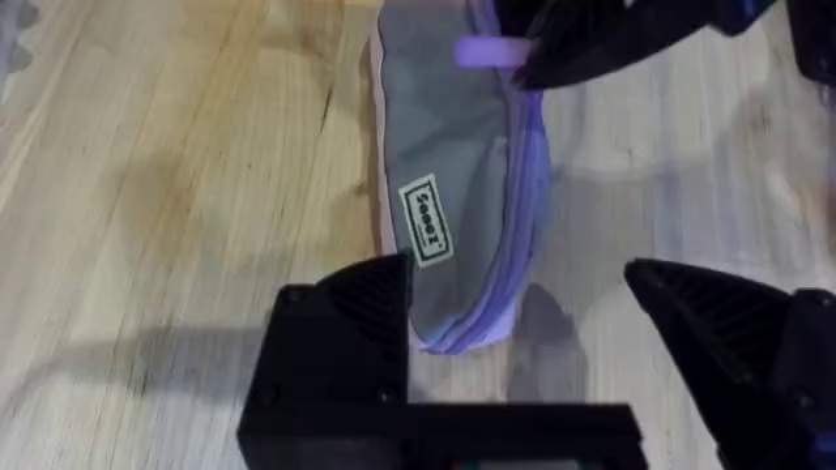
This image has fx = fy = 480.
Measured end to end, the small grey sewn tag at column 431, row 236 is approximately 4 centimeters.
